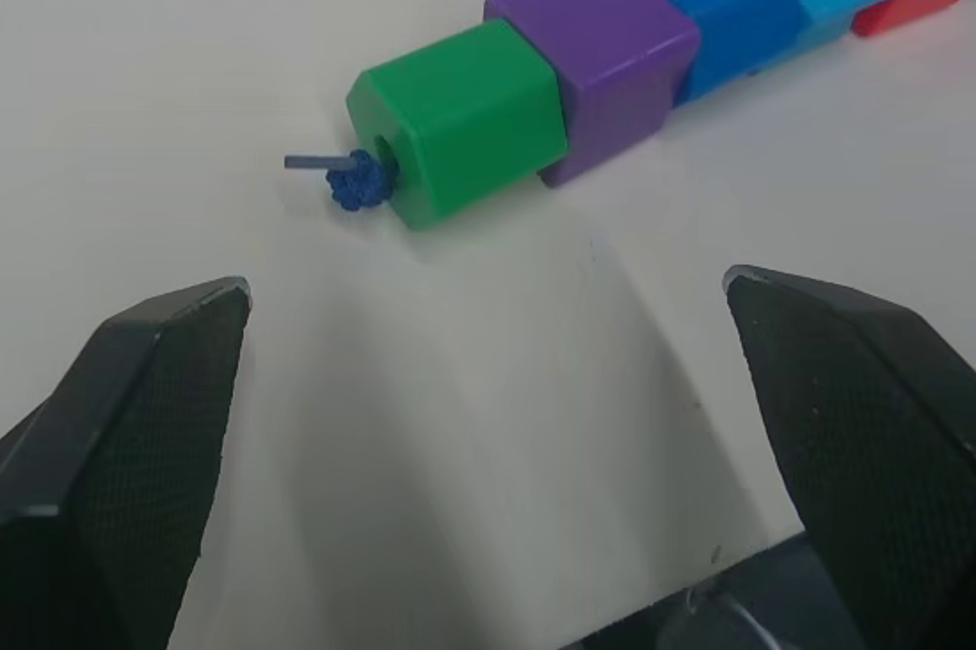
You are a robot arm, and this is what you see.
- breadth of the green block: 3.5 cm
